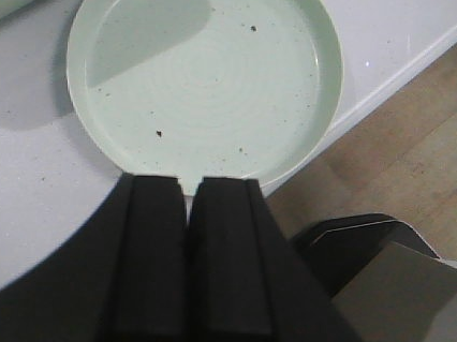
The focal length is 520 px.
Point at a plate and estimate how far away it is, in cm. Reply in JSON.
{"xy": [205, 60], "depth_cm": 36.5}
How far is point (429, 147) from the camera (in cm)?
120.4
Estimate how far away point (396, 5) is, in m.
0.40
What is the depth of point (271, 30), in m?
0.38
